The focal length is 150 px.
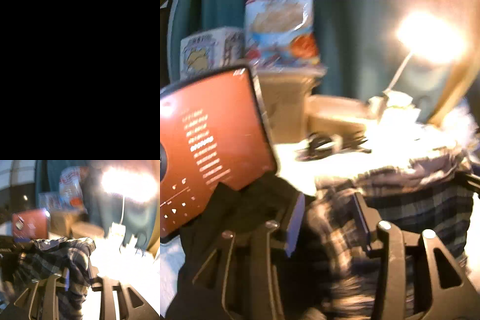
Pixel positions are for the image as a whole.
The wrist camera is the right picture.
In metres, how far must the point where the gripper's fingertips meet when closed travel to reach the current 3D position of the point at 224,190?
0.130

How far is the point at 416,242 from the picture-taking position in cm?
5.9

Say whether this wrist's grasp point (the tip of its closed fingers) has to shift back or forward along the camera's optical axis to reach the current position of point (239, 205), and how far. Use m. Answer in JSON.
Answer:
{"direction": "forward", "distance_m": 0.025}

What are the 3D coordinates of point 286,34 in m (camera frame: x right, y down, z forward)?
(-0.070, -0.247, 0.218)

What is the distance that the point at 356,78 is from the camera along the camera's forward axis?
359mm

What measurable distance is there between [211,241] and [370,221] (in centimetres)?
16.4

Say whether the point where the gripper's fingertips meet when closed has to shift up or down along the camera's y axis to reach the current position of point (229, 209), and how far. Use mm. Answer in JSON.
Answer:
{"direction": "down", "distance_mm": 23}

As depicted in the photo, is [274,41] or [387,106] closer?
[274,41]

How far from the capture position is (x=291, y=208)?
0.090 m

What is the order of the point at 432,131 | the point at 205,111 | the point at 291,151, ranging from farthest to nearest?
1. the point at 432,131
2. the point at 291,151
3. the point at 205,111

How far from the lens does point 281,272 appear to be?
0.121 meters

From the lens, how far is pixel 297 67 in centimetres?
26.8

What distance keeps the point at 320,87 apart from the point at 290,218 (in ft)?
1.340

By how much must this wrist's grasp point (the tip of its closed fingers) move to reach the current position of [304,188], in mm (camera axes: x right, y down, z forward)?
(-31, 11, 107)

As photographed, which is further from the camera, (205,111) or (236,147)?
(236,147)

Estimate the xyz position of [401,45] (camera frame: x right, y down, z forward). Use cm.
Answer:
(18.9, -27.6, 24.3)

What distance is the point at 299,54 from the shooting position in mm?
256

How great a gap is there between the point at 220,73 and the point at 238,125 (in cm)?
7.6

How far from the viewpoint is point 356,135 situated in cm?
32.4

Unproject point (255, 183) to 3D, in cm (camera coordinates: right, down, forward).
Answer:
(-8.2, 3.0, 18.1)

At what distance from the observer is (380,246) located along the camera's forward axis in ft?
0.206

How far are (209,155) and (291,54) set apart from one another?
244 millimetres

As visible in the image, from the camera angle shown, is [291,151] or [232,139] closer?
[232,139]

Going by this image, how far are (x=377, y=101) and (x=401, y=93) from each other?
0.274ft

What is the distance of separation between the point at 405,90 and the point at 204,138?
0.479 metres

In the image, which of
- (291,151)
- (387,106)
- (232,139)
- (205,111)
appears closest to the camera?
(205,111)

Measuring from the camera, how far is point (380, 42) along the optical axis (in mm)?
261
